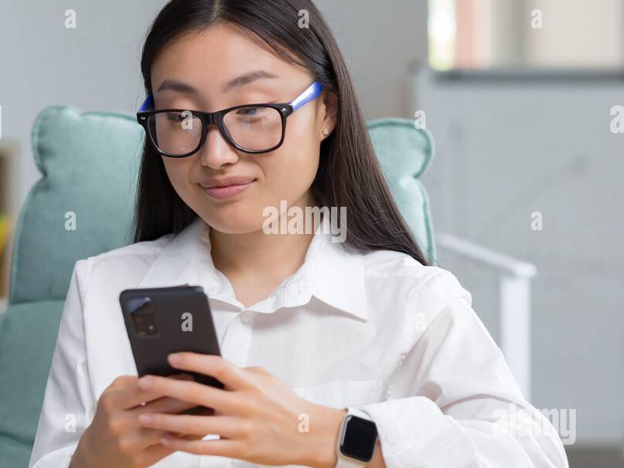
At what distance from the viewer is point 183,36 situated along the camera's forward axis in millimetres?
1259

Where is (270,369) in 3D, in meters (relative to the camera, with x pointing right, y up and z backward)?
(-0.04, -0.14, -1.28)

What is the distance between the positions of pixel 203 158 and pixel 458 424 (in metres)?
0.36

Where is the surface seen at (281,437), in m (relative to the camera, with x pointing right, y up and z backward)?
(-0.02, -0.16, -0.93)

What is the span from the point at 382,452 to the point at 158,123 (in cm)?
41

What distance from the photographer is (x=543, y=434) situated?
1112 mm

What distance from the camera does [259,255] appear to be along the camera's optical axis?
137 centimetres

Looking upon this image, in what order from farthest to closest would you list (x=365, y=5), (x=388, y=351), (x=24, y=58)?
(x=24, y=58) → (x=365, y=5) → (x=388, y=351)

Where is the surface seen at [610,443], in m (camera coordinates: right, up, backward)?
(1.00, -0.70, -4.03)

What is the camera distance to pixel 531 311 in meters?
4.11

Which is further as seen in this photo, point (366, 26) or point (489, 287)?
point (489, 287)

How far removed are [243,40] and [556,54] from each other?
3.67 metres

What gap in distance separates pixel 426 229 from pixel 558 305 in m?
2.64

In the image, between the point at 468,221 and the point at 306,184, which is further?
the point at 468,221

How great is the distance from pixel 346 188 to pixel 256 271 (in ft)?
0.47

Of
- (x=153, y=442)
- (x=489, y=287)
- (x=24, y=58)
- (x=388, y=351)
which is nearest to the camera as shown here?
(x=153, y=442)

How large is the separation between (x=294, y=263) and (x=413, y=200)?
0.28m

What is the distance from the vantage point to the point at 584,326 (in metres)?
4.11

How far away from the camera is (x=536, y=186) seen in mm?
4161

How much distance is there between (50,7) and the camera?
2679 millimetres

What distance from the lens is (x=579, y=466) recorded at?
429 cm

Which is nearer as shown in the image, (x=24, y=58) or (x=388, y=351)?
(x=388, y=351)

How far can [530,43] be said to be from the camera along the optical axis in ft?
15.8
